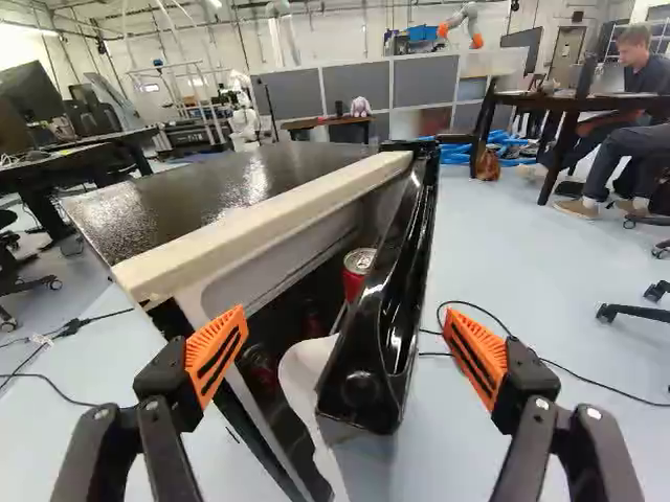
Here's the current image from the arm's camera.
Say which is nearer to the lens: pixel (x=613, y=105) or pixel (x=560, y=434).

pixel (x=560, y=434)

Guess how far pixel (x=312, y=99) is from the lens. I need it in metres. No need to be exact.

approx. 3.0 m

What's the z-distance of pixel (x=458, y=429) from the camera in metres? No need to be exact.

approx. 0.8 m

I want to know how far pixel (x=560, y=434) is from pixel (x=586, y=214). I need it in metres. No need to be exact.

approx. 2.4 m

Quick sanity check: pixel (x=586, y=214) more than 0.78 m out from the camera?

yep

